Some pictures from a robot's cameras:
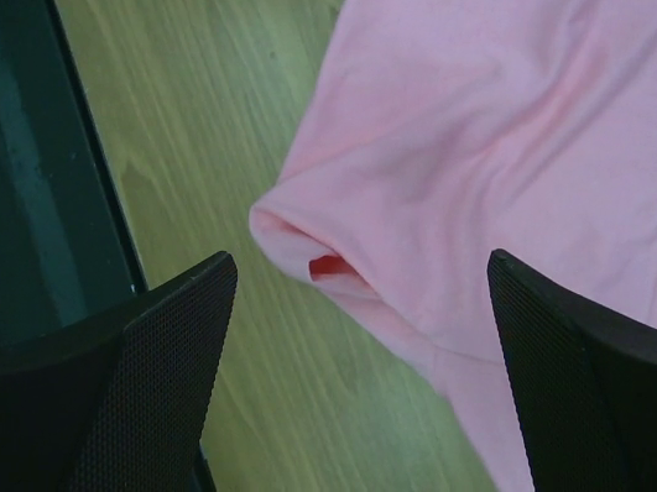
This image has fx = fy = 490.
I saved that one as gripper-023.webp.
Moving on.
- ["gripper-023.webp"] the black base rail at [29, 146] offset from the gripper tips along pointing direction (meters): 0.17
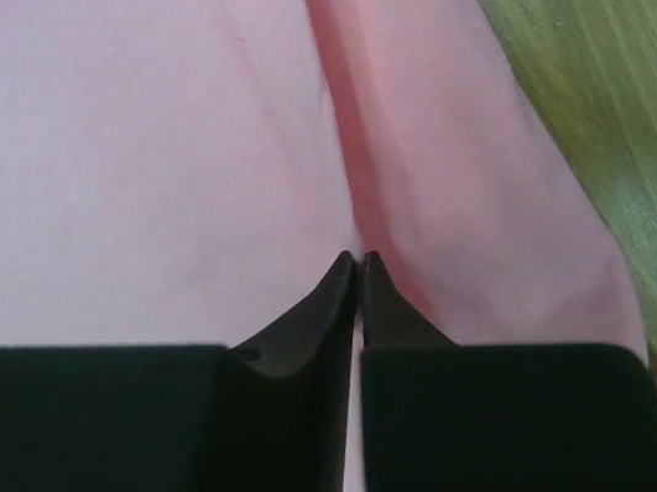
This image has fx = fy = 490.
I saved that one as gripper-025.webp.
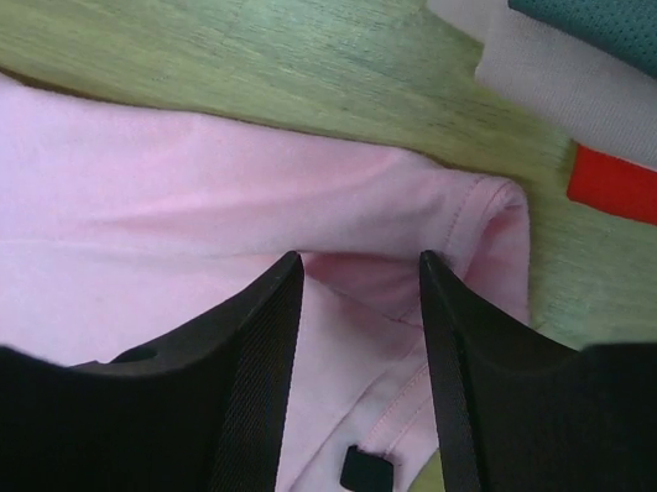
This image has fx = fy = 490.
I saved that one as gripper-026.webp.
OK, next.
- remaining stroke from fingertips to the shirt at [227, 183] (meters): 0.03
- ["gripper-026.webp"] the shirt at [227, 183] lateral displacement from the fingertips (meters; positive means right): -0.04
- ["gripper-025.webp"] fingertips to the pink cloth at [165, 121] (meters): 0.09
